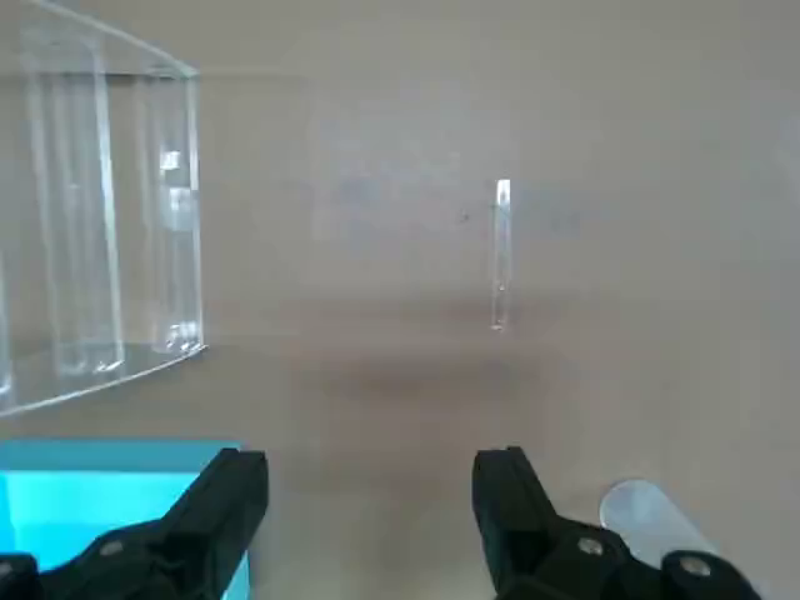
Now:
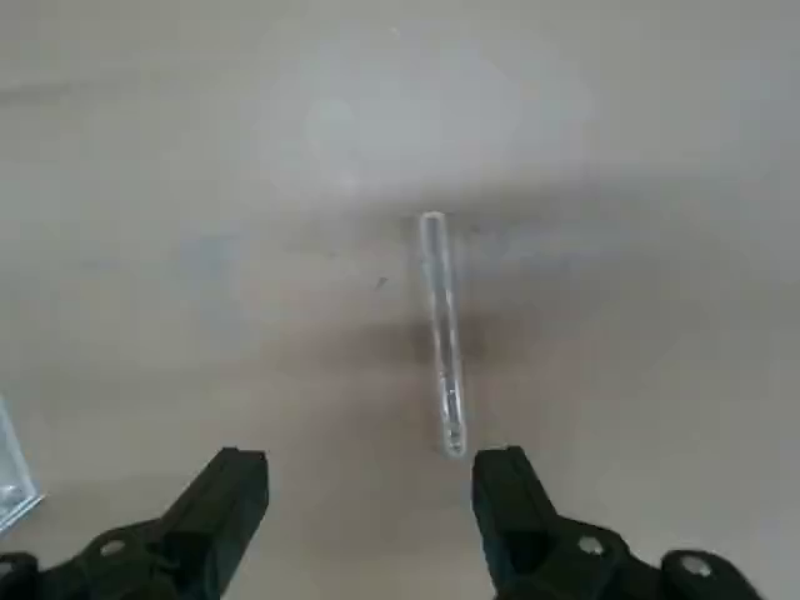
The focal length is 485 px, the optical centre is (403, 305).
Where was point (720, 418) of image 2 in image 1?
[659, 323]
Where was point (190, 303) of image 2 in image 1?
[346, 216]
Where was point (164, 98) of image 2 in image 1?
[357, 90]
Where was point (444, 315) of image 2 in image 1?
[503, 237]
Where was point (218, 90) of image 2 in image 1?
[390, 90]
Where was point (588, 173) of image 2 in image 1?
[594, 164]
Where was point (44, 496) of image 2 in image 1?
[207, 346]
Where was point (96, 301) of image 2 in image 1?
[284, 209]
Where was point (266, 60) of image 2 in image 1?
[422, 78]
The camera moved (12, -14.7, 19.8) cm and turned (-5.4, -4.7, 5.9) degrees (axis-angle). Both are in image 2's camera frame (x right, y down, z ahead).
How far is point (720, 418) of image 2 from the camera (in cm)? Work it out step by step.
Match in image 1: (659, 323)
Lens distortion: small
With the camera's turn undone = (659, 323) rotated by (5.4, 4.7, -5.9) degrees = (711, 247)
Shift in y = 247 - 418 = -171 px
Pixels from centre = 247 - 305 = -58 px
Depth = (focal length · move down - pixels from centre · move ahead) / shift = (485 · (-14.7) - (-58) · 19.8) / (-171) = (-7129.5 - (-1148.4)) / (-171) = -5981.1 / (-171) = 35.0 cm
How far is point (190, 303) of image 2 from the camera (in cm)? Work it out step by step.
Match in image 1: (346, 216)
Lens distortion: small
With the camera's turn undone = (346, 216) rotated by (5.4, 4.7, -5.9) degrees = (374, 173)
Shift in x = 374 - 190 = 184 px
Pixels from centre = 374 - 403 = -29 px
Depth = (focal length · move right - pixels from centre · move ahead) / shift = (485 · 12 - (-29) · 19.8) / 184 = (5820 - (-574.2)) / 184 = 6394.2 / 184 = 34.8 cm
